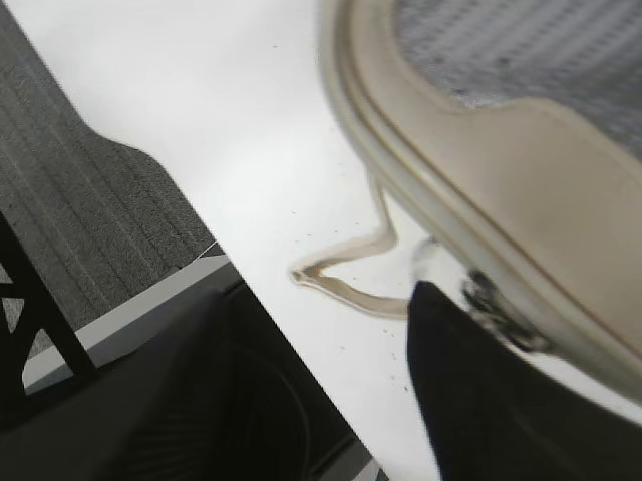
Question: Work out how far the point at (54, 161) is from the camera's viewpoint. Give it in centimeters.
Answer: Approximately 160.4 centimeters

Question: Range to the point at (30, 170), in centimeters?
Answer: Approximately 163.7 centimeters

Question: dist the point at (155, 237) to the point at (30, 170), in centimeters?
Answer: Approximately 52.9 centimeters

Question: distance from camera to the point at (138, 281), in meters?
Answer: Approximately 1.512 meters

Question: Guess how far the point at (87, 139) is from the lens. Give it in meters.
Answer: Approximately 1.557 meters

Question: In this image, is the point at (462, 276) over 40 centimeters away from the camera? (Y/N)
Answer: N

